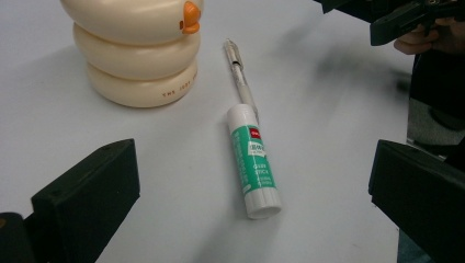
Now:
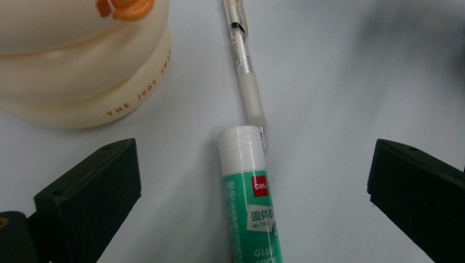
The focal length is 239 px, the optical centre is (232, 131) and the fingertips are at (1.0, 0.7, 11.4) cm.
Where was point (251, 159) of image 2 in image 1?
[247, 118]
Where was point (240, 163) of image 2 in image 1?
[241, 121]
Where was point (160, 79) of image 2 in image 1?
[192, 83]
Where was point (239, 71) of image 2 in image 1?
[238, 85]
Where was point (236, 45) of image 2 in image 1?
[236, 72]
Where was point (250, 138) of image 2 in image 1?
[246, 109]
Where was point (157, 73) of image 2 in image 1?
[191, 78]
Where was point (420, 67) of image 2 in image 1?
[362, 91]
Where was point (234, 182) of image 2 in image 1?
[238, 132]
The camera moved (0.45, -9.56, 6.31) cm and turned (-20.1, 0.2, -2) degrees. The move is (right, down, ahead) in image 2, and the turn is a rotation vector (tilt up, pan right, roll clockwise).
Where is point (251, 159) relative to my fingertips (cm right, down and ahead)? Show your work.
Match in image 1: (247, 118)
Lens distortion: small
With the camera's turn undone = (247, 118) rotated by (20.1, -0.2, 2) degrees = (249, 29)
Disparity in y = 29 - 159 = -130 px
Pixels from centre = 29 - 131 = -102 px
Depth = (focal length * move down - pixels from centre * move ahead) / disparity = (239 * (-9.56) - (-102) * 6.31) / (-130) = (-2284.84 - (-643.62)) / (-130) = -1641.22 / (-130) = 12.6 cm
Right of the camera = (x - centre x) * depth / focal length = (251 - 232) * 12.6 / 239 = 1.0 cm
Down from the camera = (y - centre y) * depth / focal length = (159 - 131) * 12.6 / 239 = 1.5 cm
Offset = (right, down, depth) - fingertips = (1.0, 1.5, 12.6) - (1.0, 0.7, 11.4) = (0.0, 0.8, 1.2) cm
Is that point where the fingertips would close? maybe
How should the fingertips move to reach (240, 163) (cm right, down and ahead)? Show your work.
Match in image 1: (241, 121)
Lens distortion: small
With the camera's turn undone = (241, 121) rotated by (20.1, -0.2, 2) degrees = (243, 32)
Disparity in y = 32 - 163 = -131 px
Pixels from centre = 32 - 131 = -99 px
Depth = (focal length * move down - pixels from centre * move ahead) / disparity = (239 * (-9.56) - (-99) * 6.31) / (-131) = (-2284.84 - (-624.69)) / (-131) = -1660.15 / (-131) = 12.7 cm
Right of the camera = (x - centre x) * depth / focal length = (240 - 232) * 12.7 / 239 = 0.4 cm
Down from the camera = (y - centre y) * depth / focal length = (163 - 131) * 12.7 / 239 = 1.7 cm
Offset = (right, down, depth) - fingertips = (0.4, 1.7, 12.7) - (1.0, 0.7, 11.4) = (-0.6, 1.0, 1.3) cm
Is that point where the fingertips would close? maybe
